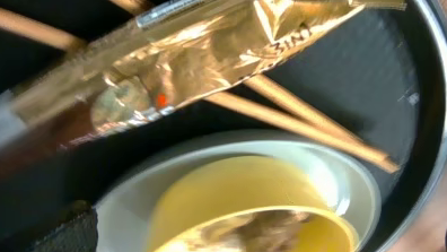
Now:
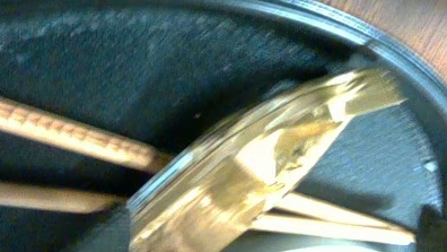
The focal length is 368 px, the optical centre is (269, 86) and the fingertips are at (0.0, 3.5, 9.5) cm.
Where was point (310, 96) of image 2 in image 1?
out of view
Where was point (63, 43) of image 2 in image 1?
out of view
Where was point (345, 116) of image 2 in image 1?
[356, 3]
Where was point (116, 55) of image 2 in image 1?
out of view
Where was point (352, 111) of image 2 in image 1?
[363, 1]
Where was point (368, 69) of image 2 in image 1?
out of view
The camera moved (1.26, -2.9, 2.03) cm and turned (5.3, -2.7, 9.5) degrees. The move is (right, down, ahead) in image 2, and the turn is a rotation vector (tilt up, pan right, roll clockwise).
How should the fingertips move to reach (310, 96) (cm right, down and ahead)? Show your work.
In image 1: out of view, so can't triangulate
Estimated depth ≈ 11.9 cm
Right of the camera = (x − centre x) × depth ÷ focal length = (310 − 269) × 11.9 ÷ 368 = 1.3 cm
Down from the camera = (y − centre y) × depth ÷ focal length = (96 − 86) × 11.9 ÷ 368 = 0.3 cm
Offset = (right, down, depth) − fingertips = (1.3, 0.3, 11.9) − (0.0, 3.5, 9.5) = (1.3, -3.2, 2.4) cm
Between the fingers? no
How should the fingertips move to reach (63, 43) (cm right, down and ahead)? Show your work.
In image 1: out of view, so can't triangulate
Estimated depth ≈ 11.0 cm
Right of the camera = (x − centre x) × depth ÷ focal length = (63 − 269) × 11.0 ÷ 368 = -6.2 cm
Down from the camera = (y − centre y) × depth ÷ focal length = (43 − 86) × 11.0 ÷ 368 = -1.3 cm
Offset = (right, down, depth) − fingertips = (-6.2, -1.3, 11.0) − (0.0, 3.5, 9.5) = (-6.2, -4.8, 1.5) cm
Between the fingers? no
